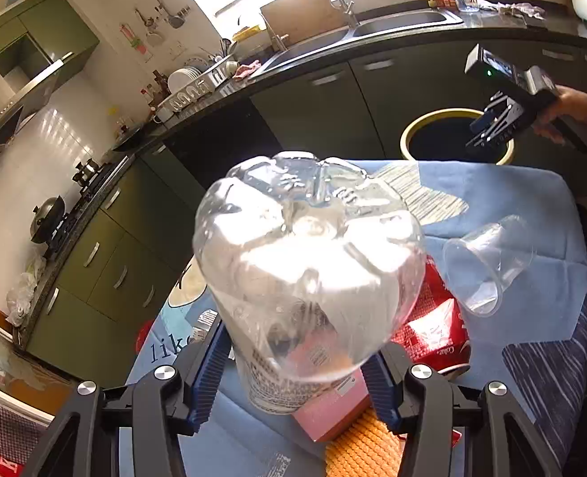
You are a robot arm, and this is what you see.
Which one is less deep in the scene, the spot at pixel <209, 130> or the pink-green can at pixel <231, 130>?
I don't see any pink-green can in this image.
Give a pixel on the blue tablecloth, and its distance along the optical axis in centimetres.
<514, 199>, 25.5 centimetres
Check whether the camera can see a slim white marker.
No.
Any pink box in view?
Yes.
